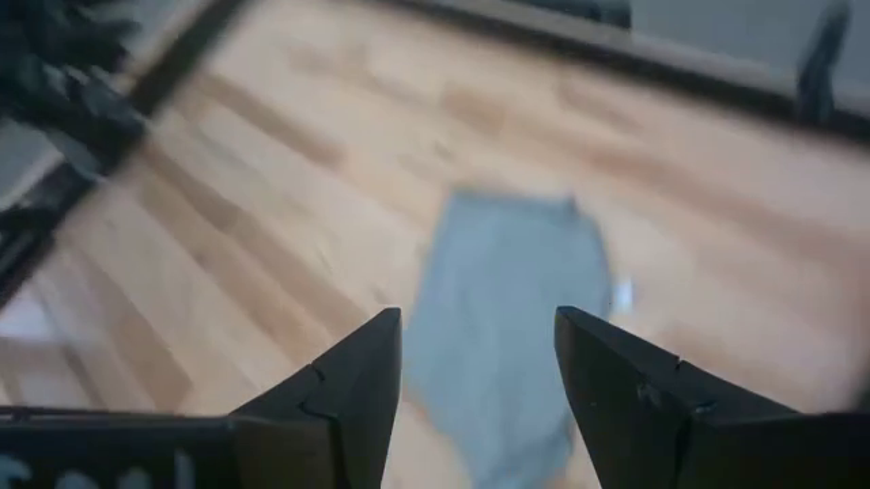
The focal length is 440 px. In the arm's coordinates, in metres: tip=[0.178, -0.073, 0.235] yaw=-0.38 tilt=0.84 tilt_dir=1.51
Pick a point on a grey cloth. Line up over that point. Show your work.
Grey cloth: pixel (518, 262)
Spot straight below the gripper: (561, 406)
Error right in the picture ≈ -0.022 m
Error up in the picture ≈ 0.113 m
Picture right, in the arm's axes = (cos(yaw), sin(yaw)) = (cos(-0.38), sin(-0.38)) = (0.929, -0.371)
Picture up, in the arm's axes = (-sin(yaw), cos(yaw)) = (0.371, 0.929)
Move = error right × picture right + error up × picture up = -0.022 × (0.929, -0.371) + 0.113 × (0.371, 0.929) = (0.021, 0.113) m
Target = tip + move = (0.178, -0.073) + (0.021, 0.113) = (0.199, 0.040) m
Length of the move = √(0.021² + 0.113²) = 0.115 m
Lined up before moving (within 0.02 m)? 0.115 ≥ 0.02, so no
